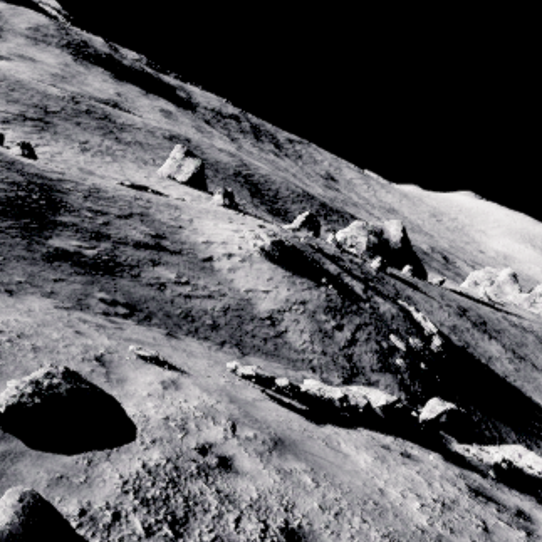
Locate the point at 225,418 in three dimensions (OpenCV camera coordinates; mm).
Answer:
(-606, 2001, 7743)

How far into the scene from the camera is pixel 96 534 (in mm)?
4332

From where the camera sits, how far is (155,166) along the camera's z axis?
74.0 m

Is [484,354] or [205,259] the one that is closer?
[205,259]

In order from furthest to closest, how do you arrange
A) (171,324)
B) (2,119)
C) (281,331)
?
1. (2,119)
2. (281,331)
3. (171,324)

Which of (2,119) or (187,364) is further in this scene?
(2,119)

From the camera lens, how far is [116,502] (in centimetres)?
483

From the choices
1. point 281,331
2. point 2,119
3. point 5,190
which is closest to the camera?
point 5,190

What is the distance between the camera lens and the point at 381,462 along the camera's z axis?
28.6 feet

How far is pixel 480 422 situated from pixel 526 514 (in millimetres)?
19685

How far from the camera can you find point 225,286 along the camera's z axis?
23.0m

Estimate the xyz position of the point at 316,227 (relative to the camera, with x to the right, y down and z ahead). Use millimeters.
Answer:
(6624, -6500, 76516)

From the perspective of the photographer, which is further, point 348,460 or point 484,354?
point 484,354

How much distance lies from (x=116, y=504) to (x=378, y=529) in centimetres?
283

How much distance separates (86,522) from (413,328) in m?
29.9

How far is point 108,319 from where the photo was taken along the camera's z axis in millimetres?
12297

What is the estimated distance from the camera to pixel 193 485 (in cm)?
557

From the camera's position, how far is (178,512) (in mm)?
5007

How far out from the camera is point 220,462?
6.31m

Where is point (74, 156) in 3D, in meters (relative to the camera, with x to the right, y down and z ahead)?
(-20.87, -12.40, 57.47)

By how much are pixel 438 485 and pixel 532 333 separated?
219ft

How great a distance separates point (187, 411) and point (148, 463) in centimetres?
180

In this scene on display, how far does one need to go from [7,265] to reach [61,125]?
6563 centimetres
